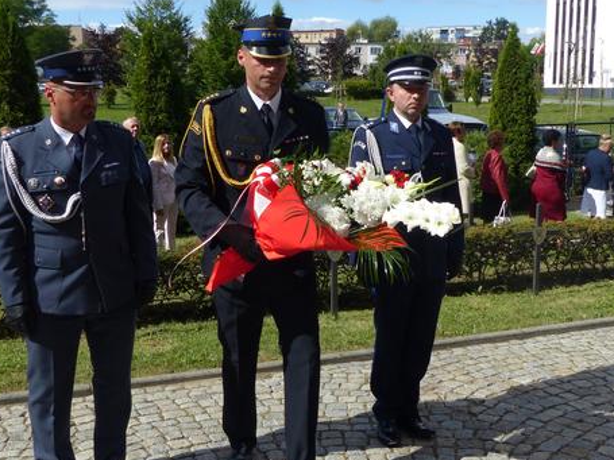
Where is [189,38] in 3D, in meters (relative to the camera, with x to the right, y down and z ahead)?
(-4.65, -7.60, 31.42)

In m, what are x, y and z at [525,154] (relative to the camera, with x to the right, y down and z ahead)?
(4.58, -1.58, 16.58)

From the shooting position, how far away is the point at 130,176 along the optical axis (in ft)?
13.4

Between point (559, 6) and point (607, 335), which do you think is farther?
point (559, 6)

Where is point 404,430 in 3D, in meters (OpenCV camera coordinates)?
(0.58, 1.21, 4.83)

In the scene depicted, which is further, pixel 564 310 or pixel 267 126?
pixel 564 310

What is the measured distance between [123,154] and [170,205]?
22.2 ft

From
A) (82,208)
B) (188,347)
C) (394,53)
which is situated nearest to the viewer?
(82,208)

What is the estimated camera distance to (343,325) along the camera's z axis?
7.17 meters

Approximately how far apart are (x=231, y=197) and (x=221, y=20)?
676 inches

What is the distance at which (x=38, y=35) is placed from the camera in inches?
3102

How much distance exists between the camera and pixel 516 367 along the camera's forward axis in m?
6.06

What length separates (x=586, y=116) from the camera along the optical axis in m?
38.6

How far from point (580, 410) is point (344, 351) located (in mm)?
1863

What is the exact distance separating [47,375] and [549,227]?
6.36m

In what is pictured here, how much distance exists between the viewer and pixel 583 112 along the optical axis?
135 ft

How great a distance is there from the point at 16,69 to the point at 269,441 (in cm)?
1140

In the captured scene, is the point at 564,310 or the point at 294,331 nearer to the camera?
the point at 294,331

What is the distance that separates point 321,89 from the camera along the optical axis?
59612 mm

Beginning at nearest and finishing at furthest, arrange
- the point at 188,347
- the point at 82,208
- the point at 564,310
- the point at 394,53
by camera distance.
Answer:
the point at 82,208
the point at 188,347
the point at 564,310
the point at 394,53

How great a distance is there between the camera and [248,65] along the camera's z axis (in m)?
4.05

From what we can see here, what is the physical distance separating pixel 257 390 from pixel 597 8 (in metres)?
73.2

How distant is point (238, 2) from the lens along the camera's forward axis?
21.6 meters
